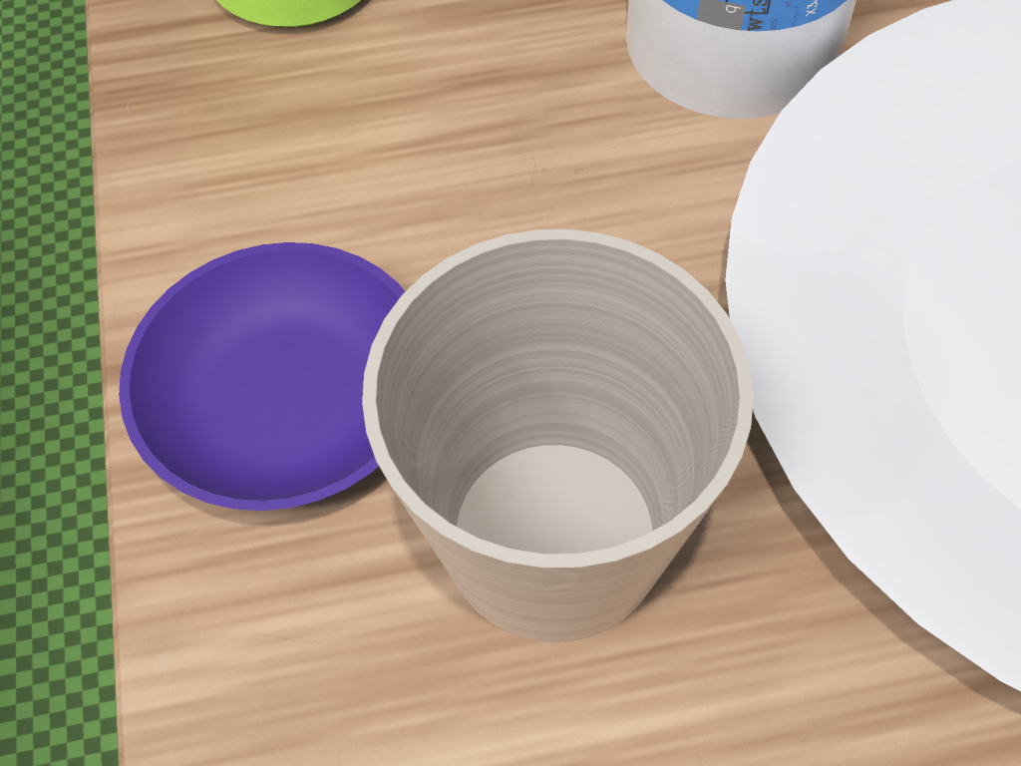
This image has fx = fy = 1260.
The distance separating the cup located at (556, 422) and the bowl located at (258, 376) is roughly 9.2 cm.
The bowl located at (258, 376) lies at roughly 37.6 cm from the camera.
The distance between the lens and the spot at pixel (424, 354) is 30.4 cm.
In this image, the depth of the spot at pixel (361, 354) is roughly 37.8 cm.
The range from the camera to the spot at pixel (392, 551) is 35.1 cm.
